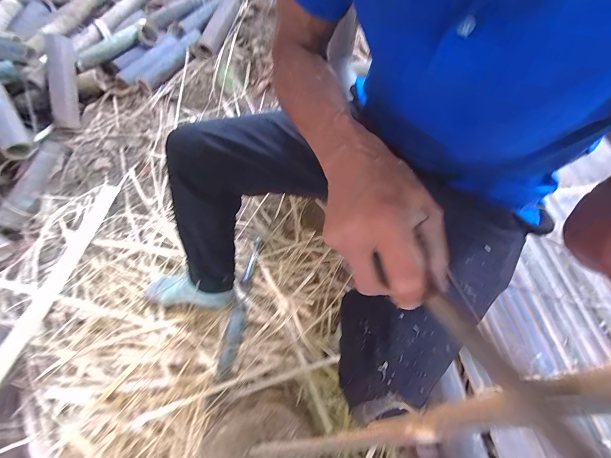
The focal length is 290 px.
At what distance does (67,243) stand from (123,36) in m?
0.938

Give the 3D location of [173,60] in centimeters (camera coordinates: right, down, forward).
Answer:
(-55.2, -70.1, 120.0)

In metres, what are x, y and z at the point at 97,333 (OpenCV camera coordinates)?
(-0.544, 0.273, 0.754)

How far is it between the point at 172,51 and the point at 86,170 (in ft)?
2.028

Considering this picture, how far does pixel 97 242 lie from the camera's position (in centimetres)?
84.1

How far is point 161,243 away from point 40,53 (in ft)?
2.883

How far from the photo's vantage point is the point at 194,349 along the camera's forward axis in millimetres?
703

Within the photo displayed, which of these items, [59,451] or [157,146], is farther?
[157,146]

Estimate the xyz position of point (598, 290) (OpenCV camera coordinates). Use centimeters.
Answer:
(50.5, 10.7, 49.7)

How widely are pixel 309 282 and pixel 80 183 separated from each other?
0.845 metres

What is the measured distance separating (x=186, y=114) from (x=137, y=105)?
0.720ft

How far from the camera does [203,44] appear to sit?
4.088 ft

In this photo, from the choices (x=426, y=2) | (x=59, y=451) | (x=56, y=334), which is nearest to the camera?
(x=426, y=2)

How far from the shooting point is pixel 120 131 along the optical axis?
1.046 metres

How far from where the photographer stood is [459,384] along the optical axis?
17.08 inches

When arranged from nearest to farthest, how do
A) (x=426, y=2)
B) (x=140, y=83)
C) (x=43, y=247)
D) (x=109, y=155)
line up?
(x=426, y=2)
(x=43, y=247)
(x=109, y=155)
(x=140, y=83)

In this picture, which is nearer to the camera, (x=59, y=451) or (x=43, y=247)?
(x=59, y=451)

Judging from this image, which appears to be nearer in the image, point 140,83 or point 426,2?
point 426,2

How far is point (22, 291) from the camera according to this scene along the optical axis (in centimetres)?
81.2

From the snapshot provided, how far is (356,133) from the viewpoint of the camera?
257 millimetres

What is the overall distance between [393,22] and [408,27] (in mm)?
15

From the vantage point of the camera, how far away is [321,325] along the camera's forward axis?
0.772m

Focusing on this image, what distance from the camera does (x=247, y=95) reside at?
1127 mm
